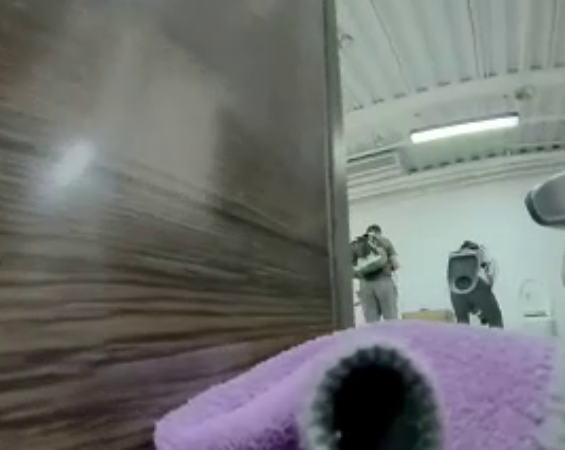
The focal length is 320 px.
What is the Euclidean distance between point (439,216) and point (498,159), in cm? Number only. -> 112.1
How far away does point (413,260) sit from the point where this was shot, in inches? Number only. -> 167.6
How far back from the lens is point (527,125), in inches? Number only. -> 129.5
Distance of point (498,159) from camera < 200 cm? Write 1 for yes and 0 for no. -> 0
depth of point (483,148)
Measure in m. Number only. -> 3.967
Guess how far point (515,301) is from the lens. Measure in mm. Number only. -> 3327
